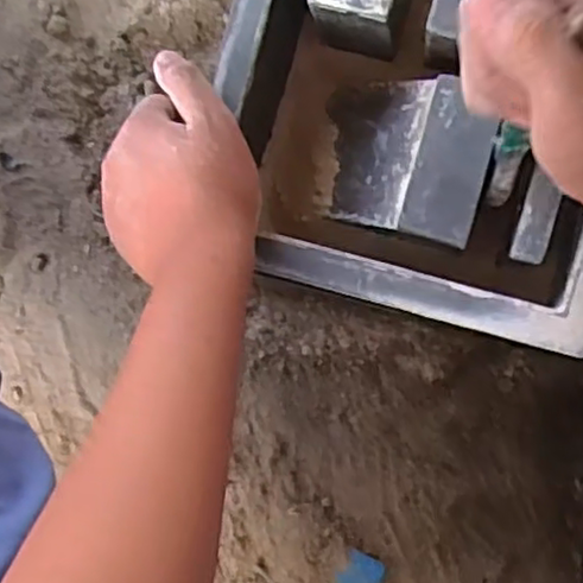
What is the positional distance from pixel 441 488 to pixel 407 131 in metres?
0.246

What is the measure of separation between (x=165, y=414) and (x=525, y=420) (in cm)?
29.5

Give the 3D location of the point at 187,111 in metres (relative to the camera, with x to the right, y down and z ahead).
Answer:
(-0.056, -0.097, 0.439)

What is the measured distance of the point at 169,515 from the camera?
0.299m

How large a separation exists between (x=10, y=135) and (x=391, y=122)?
0.999 feet

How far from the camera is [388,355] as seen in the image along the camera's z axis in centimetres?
56.4

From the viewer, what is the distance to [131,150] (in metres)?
0.448

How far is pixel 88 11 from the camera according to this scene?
0.609 meters

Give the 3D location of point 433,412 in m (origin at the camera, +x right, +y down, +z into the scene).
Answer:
(0.098, 0.083, 0.549)

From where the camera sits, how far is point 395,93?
0.485 meters

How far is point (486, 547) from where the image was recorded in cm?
54.3

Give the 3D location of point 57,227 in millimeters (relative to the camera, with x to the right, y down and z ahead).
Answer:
(-176, -48, 620)

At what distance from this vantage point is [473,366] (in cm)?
54.8

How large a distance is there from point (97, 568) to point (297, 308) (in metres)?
0.323

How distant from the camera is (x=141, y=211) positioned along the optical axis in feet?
1.443

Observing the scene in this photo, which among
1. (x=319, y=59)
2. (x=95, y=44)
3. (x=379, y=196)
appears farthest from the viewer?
(x=95, y=44)

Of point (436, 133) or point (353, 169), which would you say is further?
point (353, 169)

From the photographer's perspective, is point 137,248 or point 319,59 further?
point 319,59

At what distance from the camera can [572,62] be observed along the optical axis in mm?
290

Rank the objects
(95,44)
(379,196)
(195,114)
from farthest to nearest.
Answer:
(95,44) > (379,196) > (195,114)

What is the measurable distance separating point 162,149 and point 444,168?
153 mm

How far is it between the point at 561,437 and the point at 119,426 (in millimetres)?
326

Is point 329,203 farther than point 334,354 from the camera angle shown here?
No
